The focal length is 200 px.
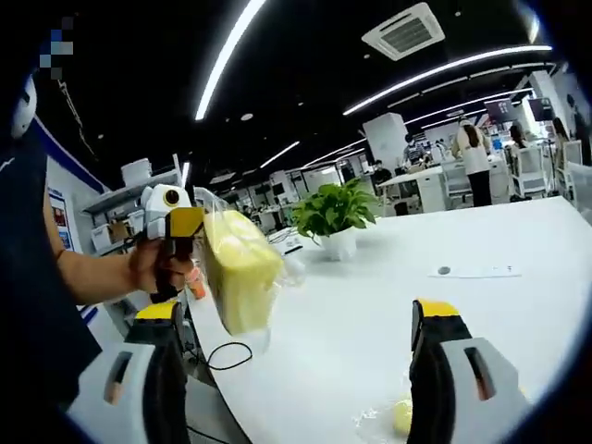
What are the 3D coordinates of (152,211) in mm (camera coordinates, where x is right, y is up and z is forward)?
(-202, 11, 217)

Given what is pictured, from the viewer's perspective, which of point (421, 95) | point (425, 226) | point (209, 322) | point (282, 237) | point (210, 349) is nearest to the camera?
point (210, 349)

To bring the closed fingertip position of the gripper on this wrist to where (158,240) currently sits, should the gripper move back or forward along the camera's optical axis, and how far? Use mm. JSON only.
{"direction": "forward", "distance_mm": 76}

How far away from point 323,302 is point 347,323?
0.452 feet

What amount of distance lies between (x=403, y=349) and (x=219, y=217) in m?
0.38

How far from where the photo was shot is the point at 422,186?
260.1 centimetres

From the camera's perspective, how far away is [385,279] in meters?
0.53

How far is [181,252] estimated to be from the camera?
0.719 feet

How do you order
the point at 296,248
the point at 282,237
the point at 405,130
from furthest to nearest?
1. the point at 405,130
2. the point at 282,237
3. the point at 296,248

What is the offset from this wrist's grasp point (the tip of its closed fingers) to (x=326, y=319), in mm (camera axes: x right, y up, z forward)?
(66, -208, 330)

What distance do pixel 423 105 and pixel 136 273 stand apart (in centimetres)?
686.8

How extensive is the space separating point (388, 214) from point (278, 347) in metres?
4.13

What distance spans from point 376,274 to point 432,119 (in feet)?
21.41

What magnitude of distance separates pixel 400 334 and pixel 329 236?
19.41 inches

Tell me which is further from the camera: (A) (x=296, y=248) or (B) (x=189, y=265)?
(A) (x=296, y=248)

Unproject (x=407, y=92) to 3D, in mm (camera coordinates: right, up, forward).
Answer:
(2706, 3122, 3460)

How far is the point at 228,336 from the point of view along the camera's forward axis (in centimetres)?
49.1

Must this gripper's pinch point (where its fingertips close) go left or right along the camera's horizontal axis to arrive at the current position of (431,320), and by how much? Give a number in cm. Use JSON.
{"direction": "right", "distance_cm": 5.2}

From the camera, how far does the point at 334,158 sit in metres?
5.52

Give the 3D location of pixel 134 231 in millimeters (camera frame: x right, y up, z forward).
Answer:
(-1761, -138, 1561)

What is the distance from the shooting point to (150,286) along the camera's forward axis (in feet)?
0.73

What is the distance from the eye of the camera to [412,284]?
1.482ft

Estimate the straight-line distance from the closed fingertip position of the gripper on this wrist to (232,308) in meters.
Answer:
0.06

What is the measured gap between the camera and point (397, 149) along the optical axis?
15.450 ft

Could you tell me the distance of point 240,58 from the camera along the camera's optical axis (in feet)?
5.68

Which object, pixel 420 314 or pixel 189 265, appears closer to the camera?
pixel 420 314

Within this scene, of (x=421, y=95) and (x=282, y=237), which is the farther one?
(x=421, y=95)
